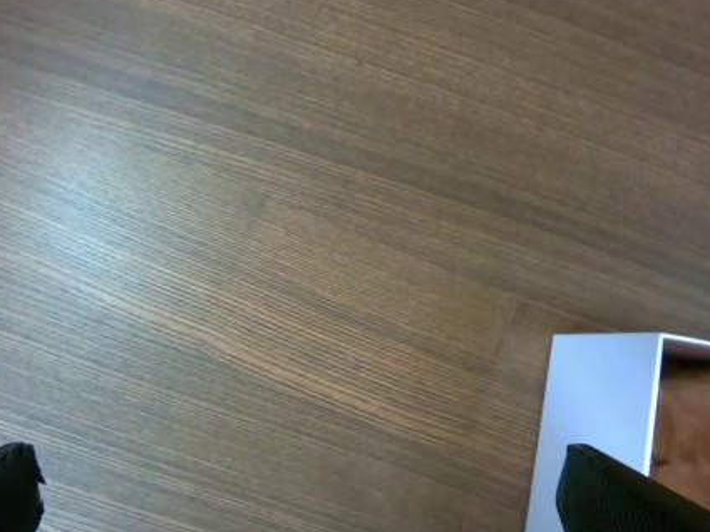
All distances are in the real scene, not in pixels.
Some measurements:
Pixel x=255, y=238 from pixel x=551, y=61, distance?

Estimated: 224 millimetres.

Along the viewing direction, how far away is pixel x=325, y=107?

The depth is 339 millimetres.

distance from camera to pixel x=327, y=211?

Somewhere near 329 millimetres.

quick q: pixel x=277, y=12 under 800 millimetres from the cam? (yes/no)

yes

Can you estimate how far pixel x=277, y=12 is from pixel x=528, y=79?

About 166 millimetres.

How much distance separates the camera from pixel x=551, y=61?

Roughly 366 millimetres from the viewpoint.

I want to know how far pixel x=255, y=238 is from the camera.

It's about 320 millimetres away.

